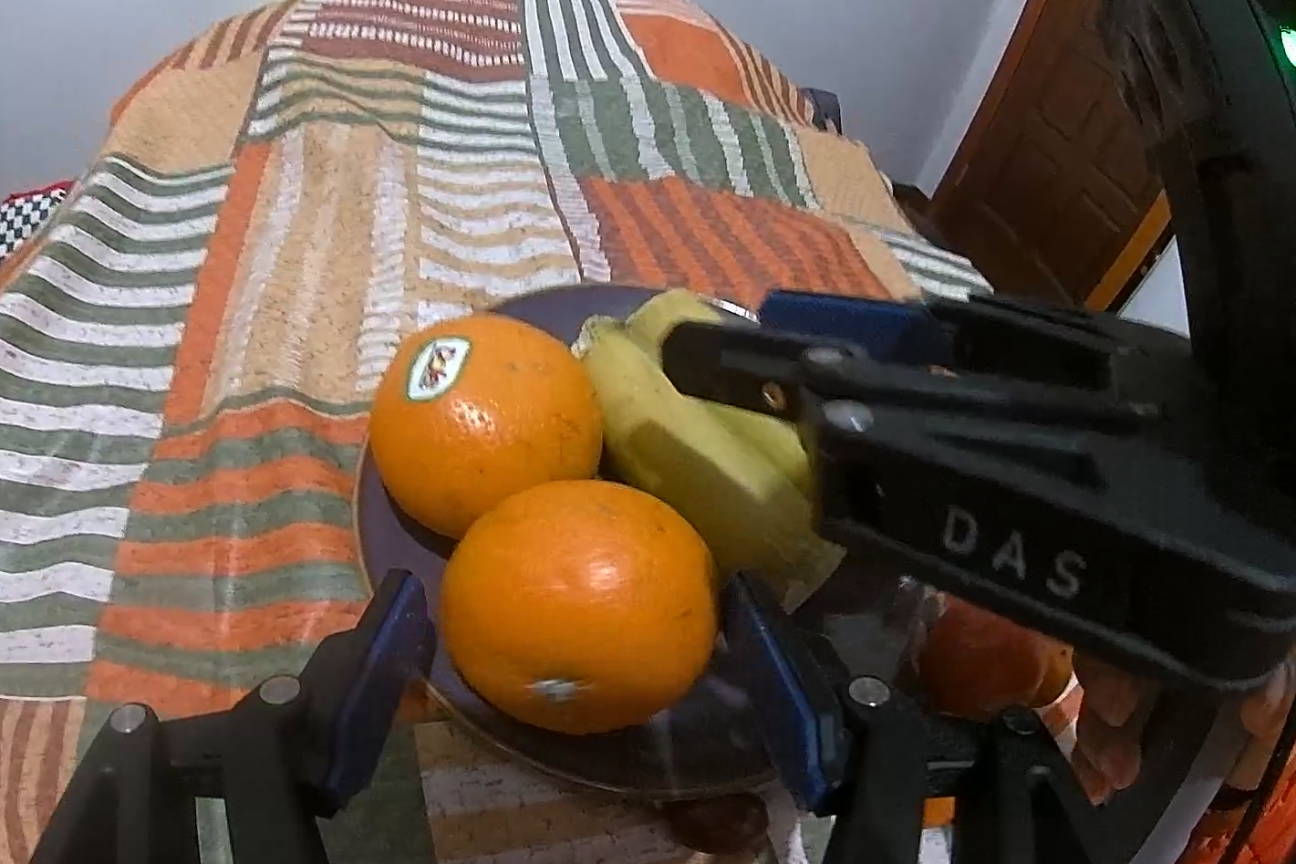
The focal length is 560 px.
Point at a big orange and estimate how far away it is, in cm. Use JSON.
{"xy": [486, 409], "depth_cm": 13.4}
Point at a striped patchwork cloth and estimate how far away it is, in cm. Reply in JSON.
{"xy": [101, 486], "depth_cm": 15.3}
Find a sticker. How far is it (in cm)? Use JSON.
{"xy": [436, 368], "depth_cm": 13.7}
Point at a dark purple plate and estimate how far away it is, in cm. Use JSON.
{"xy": [699, 746], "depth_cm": 13.0}
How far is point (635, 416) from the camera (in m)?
0.168
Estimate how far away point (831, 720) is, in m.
0.067
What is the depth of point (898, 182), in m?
1.751
